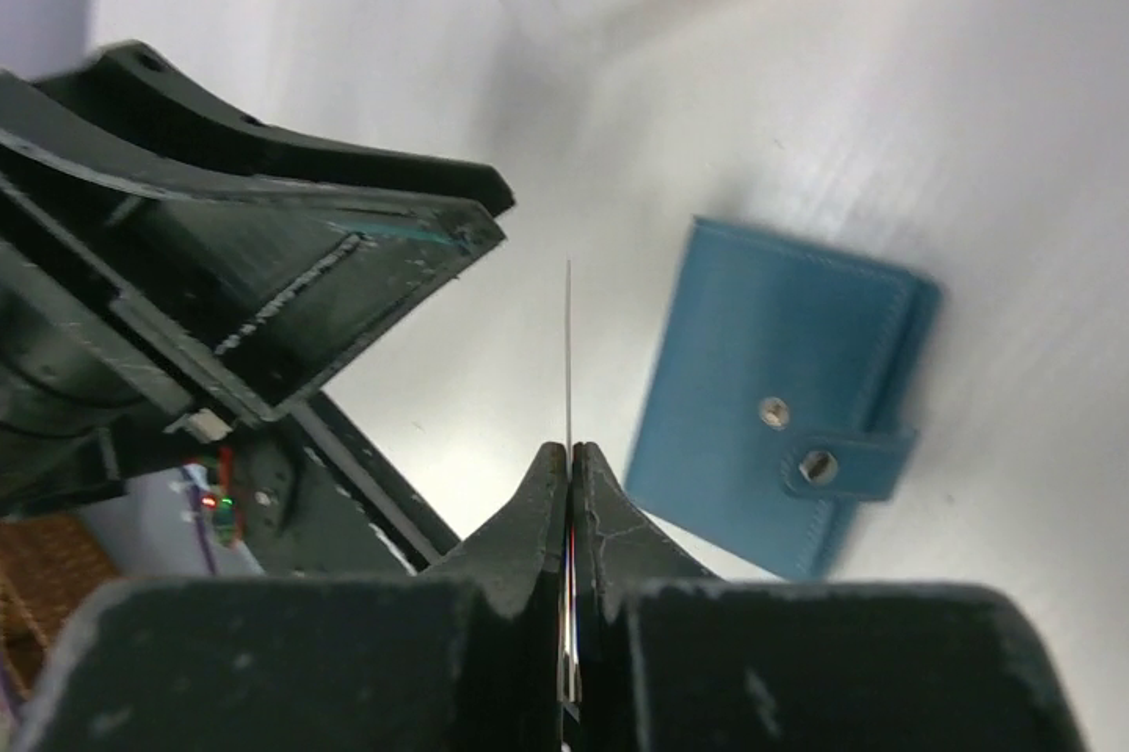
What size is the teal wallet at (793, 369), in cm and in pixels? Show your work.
Physical size ≈ 10.4 cm
Edges: (743, 556), (826, 249)
Size in the image = √((826 − 743)² + (556 − 249)²) = 318 px
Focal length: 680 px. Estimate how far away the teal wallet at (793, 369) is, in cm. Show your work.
Distance = focal length × physical size ÷ size in the image = 680 × 10.4 ÷ 318 = 22.2 cm
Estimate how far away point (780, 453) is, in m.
0.217
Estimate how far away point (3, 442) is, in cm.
20.8
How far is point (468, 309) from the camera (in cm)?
31.1
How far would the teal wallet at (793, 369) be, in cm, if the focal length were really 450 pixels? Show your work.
Distance = focal length × physical size ÷ size in the image = 450 × 10.4 ÷ 318 = 14.7 cm
